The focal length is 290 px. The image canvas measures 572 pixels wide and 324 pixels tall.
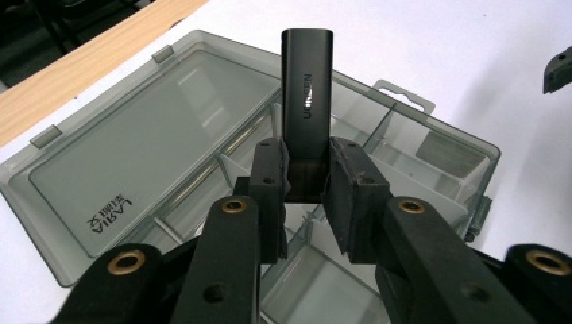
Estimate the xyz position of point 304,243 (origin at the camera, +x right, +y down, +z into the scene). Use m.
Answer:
(0.011, 0.049, 0.175)

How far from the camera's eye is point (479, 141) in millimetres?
169

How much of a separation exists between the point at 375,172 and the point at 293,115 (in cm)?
3.2

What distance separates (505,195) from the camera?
0.194 meters

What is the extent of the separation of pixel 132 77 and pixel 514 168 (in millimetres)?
317

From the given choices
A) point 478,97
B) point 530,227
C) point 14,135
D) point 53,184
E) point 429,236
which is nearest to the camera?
point 429,236

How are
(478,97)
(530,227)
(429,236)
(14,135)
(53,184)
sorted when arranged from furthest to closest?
1. (14,135)
2. (478,97)
3. (53,184)
4. (530,227)
5. (429,236)

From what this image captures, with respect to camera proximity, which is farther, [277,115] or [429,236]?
[277,115]

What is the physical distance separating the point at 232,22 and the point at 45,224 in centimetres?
24.2

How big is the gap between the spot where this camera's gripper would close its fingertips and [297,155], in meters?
0.015

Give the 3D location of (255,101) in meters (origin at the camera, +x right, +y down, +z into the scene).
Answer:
(-0.025, -0.050, 0.243)

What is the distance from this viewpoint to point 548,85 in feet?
0.556

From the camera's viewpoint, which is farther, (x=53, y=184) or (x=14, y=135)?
(x=14, y=135)

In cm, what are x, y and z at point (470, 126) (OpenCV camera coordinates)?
(14.3, -2.8, 22.5)

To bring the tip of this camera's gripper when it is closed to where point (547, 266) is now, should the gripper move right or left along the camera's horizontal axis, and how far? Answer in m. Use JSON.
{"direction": "right", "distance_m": 0.042}

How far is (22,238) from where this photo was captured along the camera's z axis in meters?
0.190

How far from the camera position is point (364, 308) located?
6.31 inches

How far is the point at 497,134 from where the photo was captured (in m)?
0.220

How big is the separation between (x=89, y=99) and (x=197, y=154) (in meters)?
0.125

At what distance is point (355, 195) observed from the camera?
3.02 inches

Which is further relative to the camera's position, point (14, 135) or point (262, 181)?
point (14, 135)

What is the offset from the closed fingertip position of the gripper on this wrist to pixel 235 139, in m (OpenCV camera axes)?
(-0.041, -0.016, 0.069)

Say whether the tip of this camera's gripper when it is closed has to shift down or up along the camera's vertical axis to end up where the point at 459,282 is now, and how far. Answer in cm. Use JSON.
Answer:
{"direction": "down", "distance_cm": 1.9}

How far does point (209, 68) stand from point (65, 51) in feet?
4.136

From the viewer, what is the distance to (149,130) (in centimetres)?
23.4

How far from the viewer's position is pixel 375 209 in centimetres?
7.8

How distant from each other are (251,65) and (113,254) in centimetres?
22.9
